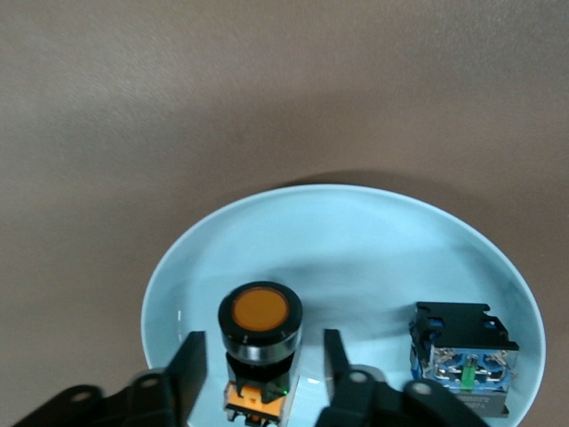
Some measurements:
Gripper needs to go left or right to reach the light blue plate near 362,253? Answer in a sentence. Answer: To grasp the light blue plate near 362,253, the jaws have to slide right.
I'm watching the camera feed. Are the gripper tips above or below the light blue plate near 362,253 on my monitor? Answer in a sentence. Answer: In the photo, the gripper tips are below the light blue plate near 362,253.
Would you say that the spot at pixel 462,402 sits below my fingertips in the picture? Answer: Yes.
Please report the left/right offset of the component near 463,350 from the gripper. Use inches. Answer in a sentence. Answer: In the left-right direction, the component near 463,350 is displaced from the claw by 3.2 in to the right.
